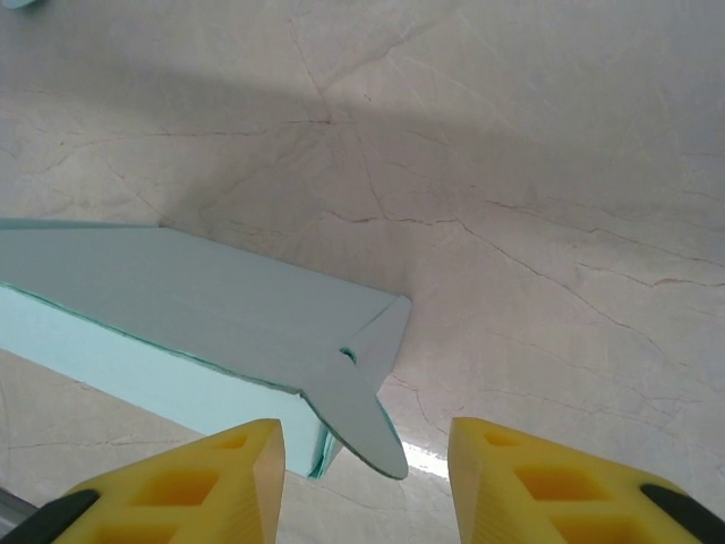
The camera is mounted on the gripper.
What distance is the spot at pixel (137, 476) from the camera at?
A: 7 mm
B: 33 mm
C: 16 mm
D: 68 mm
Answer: D
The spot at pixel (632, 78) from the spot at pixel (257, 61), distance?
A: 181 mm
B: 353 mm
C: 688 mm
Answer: A
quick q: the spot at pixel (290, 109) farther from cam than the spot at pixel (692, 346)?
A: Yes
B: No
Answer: A
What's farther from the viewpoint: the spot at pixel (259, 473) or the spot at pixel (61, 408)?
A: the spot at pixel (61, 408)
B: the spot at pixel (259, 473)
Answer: A
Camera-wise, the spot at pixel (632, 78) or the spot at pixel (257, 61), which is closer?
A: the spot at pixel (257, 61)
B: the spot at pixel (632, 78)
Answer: B
